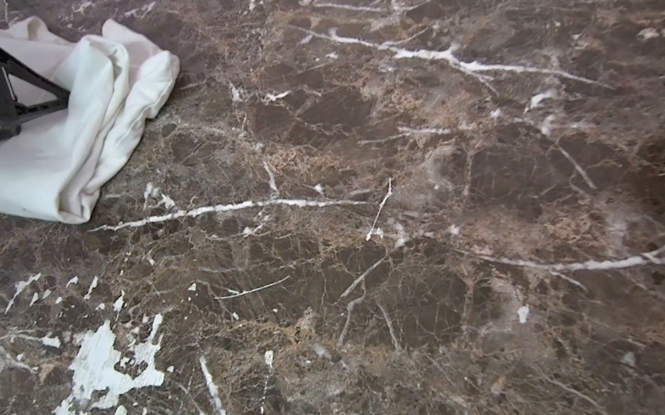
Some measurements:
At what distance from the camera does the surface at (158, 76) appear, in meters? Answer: 0.439 meters
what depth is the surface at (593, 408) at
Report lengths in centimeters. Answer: 20.5 centimeters
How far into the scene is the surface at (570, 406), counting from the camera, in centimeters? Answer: 21.0 centimeters
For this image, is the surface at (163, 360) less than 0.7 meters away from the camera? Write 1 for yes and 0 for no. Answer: 1
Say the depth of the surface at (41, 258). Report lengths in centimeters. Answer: 41.4 centimeters
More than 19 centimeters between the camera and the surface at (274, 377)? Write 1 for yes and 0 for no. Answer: 1
